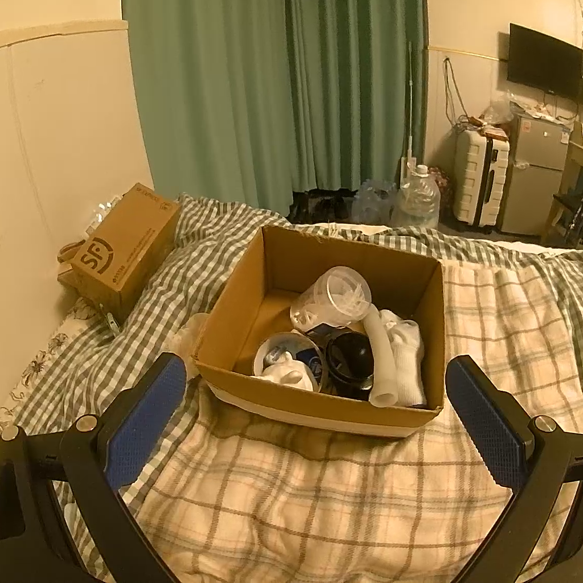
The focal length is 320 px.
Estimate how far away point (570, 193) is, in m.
1.63
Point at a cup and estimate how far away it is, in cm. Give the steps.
Pixel: (335, 298)
Edge pixels: (320, 275), (337, 327)
Size in pixels = √((337 - 320)² + (327 - 275)²) = 55 px
Real size ≈ 5.7 cm
Depth = focal length × real size / size in pixels = 320 × 5.7 / 55 = 33.2 cm
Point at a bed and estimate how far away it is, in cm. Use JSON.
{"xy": [327, 491], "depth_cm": 24.9}
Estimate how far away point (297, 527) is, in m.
0.22
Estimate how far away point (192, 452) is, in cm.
26.9
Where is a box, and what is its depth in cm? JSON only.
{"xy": [322, 321], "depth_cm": 33.8}
